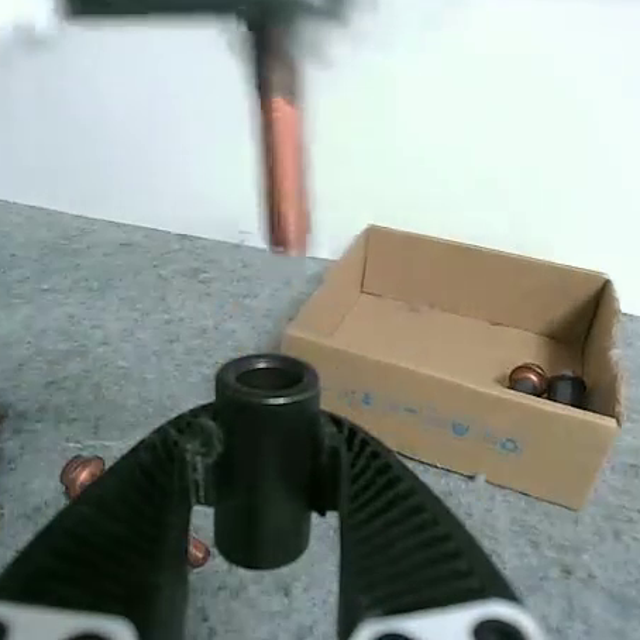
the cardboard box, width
15.5 cm
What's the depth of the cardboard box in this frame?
41.2 cm
